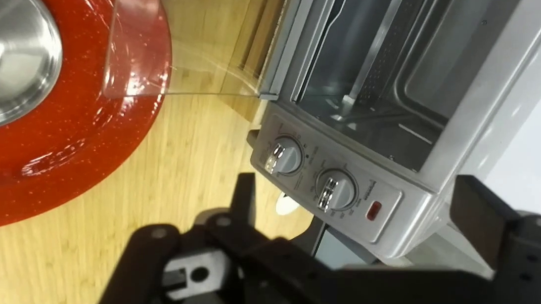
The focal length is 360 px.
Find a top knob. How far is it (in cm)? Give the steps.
Position in the image: (283, 161)
Endpoints: (278, 172), (294, 140)
Span in pixels = sqrt((294 - 278)^2 + (172 - 140)^2) = 36 px
Actual span ≈ 3.7 cm
Distance = focal length * actual span / span in pixels = 360 * 3.7 / 36 = 37.0 cm
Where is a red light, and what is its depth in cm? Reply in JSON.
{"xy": [376, 206], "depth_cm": 32.0}
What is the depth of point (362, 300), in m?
0.074
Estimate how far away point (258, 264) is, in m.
0.090
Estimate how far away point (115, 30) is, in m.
0.295
